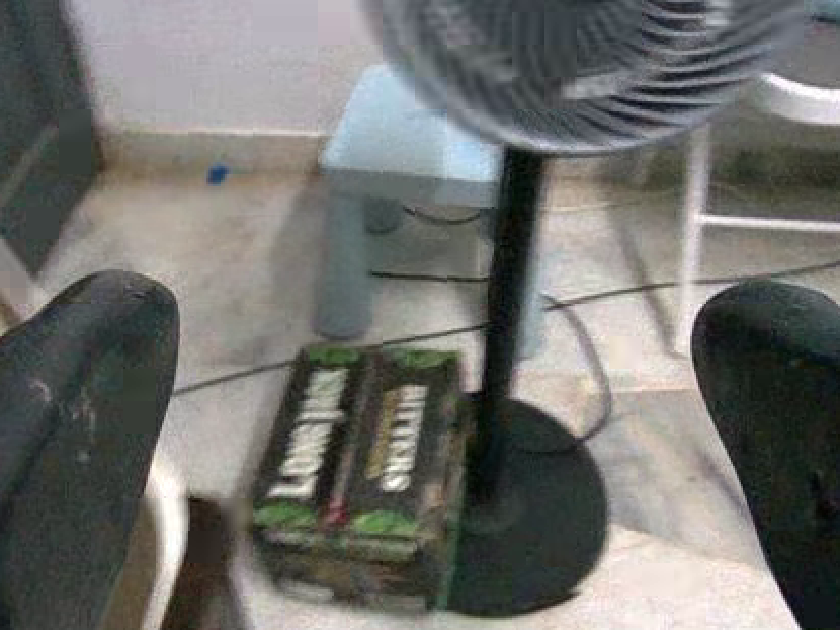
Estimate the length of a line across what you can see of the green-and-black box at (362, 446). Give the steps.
True size ≈ 26.0 cm
Endpoints: (342, 603), (376, 345)
Apparent size = sqrt((376 - 342)^2 + (603 - 345)^2) = 260 px
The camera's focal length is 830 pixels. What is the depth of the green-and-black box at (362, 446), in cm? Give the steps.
Distance = focal length * true size / apparent size = 830 * 26.0 / 260 = 83.0 cm
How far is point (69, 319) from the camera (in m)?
0.079
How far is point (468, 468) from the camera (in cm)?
88.1
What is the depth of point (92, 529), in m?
0.077
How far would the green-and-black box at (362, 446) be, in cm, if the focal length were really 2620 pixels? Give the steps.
Distance = focal length * true size / apparent size = 2620 * 26.0 / 260 = 262.0 cm
